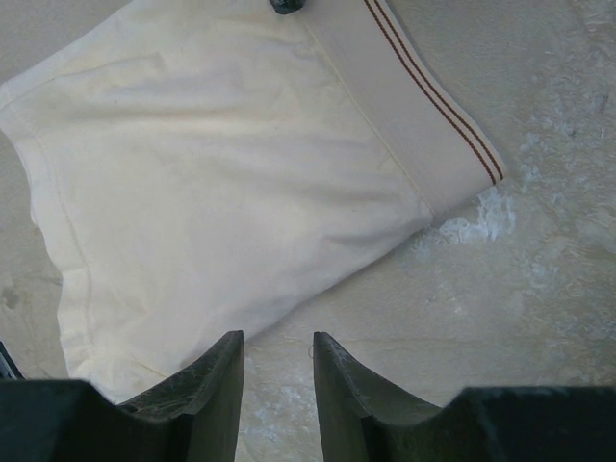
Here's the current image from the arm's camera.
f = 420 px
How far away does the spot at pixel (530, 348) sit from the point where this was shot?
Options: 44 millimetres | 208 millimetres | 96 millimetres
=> 208 millimetres
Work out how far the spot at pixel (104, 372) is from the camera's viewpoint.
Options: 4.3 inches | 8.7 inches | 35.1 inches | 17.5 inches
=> 8.7 inches
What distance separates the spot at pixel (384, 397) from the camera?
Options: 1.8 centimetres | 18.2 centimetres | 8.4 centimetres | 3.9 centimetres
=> 8.4 centimetres
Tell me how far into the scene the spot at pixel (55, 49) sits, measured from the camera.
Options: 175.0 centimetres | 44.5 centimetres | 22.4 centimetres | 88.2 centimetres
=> 22.4 centimetres
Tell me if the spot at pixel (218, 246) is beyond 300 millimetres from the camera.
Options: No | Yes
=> No
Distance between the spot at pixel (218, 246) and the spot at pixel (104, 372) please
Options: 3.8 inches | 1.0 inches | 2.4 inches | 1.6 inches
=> 3.8 inches
